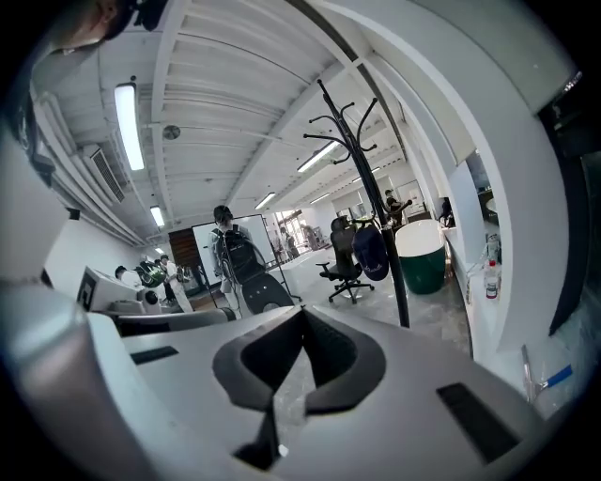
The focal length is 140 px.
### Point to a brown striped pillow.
not in the image

